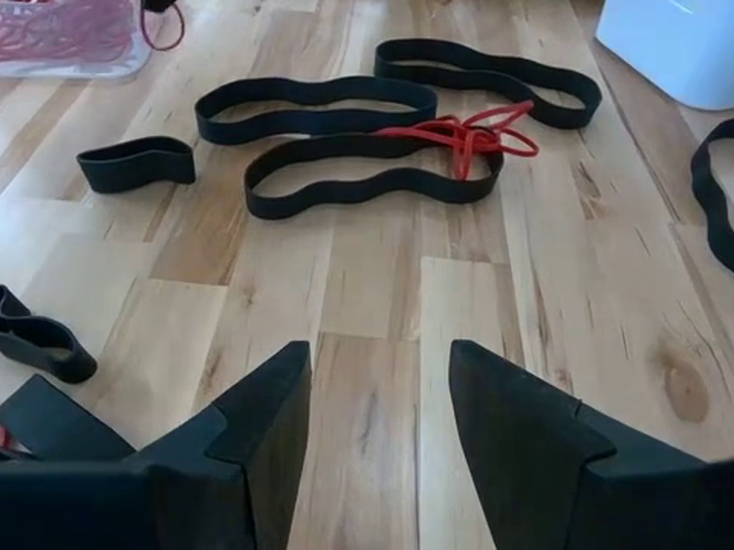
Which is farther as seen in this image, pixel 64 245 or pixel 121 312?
pixel 64 245

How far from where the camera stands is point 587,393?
0.669 ft

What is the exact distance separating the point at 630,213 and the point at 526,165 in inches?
2.43

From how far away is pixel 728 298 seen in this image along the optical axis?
0.792 feet

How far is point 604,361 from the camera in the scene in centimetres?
21.4

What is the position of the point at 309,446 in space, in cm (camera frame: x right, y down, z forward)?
(-2.1, 6.3, 18.0)

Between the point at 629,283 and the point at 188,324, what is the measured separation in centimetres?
20.6

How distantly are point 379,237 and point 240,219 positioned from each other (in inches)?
2.82

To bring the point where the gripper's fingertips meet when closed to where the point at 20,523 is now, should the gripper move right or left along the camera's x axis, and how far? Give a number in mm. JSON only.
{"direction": "left", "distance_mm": 29}

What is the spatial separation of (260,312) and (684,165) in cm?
26.7

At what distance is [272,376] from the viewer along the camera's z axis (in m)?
0.08

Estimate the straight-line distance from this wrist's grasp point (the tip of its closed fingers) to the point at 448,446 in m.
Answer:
0.09

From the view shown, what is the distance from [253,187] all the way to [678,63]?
0.970 feet

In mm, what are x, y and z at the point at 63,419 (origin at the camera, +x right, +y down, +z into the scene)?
(-104, 50, 163)

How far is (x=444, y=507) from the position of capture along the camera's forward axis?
0.17m

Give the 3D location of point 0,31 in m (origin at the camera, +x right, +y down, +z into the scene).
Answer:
(-0.225, -0.150, 0.291)

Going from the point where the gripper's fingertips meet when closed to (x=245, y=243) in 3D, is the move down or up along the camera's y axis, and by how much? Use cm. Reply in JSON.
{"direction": "up", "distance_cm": 3.5}

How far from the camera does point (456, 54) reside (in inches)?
13.99

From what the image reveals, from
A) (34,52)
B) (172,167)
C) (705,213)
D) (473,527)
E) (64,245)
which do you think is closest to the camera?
(473,527)

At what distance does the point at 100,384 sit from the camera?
0.19 meters

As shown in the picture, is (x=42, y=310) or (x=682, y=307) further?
(x=682, y=307)

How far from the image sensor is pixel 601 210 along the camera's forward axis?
276 mm

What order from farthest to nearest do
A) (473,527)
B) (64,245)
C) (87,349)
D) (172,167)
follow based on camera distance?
(172,167), (64,245), (87,349), (473,527)

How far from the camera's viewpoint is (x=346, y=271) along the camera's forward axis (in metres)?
0.23

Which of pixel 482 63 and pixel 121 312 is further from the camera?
pixel 482 63

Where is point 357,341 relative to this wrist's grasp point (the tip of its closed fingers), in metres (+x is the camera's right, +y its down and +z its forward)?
(-0.009, 0.008, 0.101)

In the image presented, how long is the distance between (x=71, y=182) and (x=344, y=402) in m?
0.19
